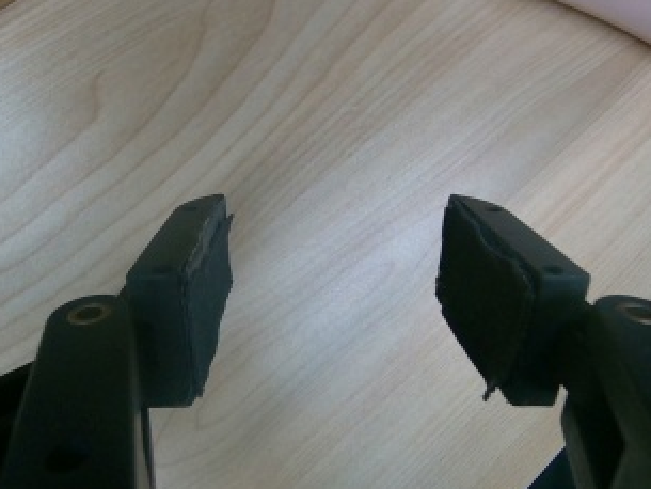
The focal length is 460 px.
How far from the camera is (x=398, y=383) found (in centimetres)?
20.6

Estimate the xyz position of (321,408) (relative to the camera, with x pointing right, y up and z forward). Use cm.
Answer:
(-0.2, -7.0, 19.6)

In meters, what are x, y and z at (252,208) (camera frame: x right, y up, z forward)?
(-0.030, 0.015, 0.190)

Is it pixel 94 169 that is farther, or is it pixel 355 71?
pixel 355 71

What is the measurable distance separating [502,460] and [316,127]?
0.577 ft

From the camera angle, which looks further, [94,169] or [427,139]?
[427,139]

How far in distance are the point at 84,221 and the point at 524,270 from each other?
156 mm

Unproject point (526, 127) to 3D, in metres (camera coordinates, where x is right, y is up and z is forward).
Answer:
(0.097, 0.057, 0.227)

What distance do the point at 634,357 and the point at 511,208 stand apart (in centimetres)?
16.9

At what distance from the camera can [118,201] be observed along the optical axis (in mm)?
175

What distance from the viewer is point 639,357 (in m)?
0.064

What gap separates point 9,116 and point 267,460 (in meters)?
0.167

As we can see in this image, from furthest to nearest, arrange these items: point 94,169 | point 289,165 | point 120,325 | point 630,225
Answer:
point 630,225 → point 289,165 → point 94,169 → point 120,325

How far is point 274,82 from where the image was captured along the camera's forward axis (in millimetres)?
193

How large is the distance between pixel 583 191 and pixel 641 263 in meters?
0.051

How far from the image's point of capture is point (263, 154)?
19.2cm

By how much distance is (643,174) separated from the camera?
0.247 metres

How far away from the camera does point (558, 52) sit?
23.3 cm

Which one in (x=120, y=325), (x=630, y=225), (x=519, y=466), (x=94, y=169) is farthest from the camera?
(x=630, y=225)

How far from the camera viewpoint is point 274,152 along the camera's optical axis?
0.193 metres

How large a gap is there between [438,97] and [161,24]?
0.124 metres

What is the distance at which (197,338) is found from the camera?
83 mm

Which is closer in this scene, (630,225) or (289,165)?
(289,165)
